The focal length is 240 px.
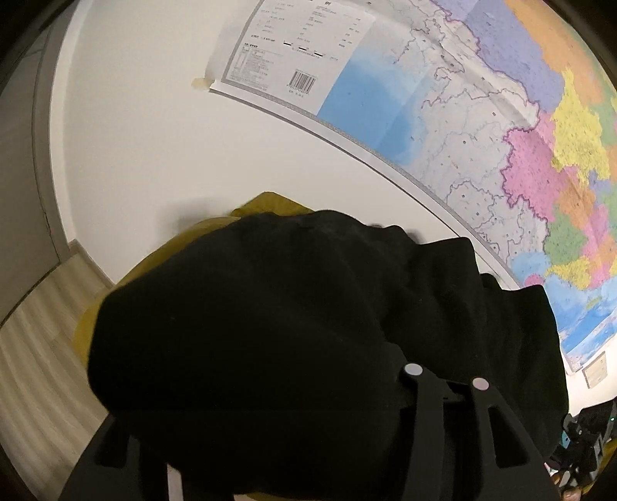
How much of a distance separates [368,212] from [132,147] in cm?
41.2

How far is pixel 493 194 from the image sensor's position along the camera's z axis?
0.588 feet

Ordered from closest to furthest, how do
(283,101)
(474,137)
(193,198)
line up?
(474,137)
(283,101)
(193,198)

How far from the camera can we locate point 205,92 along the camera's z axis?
21.6 cm

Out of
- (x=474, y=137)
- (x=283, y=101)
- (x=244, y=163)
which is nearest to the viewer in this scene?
(x=474, y=137)

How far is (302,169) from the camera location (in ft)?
0.791

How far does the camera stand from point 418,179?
20.6 centimetres

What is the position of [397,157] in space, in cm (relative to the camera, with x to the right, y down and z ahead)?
(8.9, -10.4, 20.2)

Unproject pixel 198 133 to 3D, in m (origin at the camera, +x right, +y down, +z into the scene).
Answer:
(-0.141, -0.170, 0.252)

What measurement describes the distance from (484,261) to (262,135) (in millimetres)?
294

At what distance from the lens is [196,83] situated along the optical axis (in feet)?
0.693

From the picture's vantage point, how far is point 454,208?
20.6 centimetres

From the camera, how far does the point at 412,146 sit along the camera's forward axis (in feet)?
0.624

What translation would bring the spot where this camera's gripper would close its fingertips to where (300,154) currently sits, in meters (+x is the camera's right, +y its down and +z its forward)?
(-0.005, -0.151, 0.102)

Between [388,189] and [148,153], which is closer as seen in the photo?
[388,189]

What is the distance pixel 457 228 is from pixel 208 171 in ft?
1.025

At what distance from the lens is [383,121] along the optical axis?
18.7 centimetres

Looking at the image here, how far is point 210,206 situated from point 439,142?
0.299 m

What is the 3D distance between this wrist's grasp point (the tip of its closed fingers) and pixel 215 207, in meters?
0.248

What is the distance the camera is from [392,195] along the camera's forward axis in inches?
8.84

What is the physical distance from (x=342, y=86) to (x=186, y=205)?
0.280m

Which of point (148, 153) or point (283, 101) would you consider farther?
point (148, 153)

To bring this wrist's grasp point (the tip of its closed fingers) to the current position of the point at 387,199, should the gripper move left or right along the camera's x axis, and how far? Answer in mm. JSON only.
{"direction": "right", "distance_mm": 85}

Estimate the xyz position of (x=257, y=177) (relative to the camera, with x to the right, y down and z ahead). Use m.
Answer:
(-0.059, -0.103, 0.264)

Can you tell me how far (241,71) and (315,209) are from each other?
7.41 inches

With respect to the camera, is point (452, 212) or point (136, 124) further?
point (136, 124)
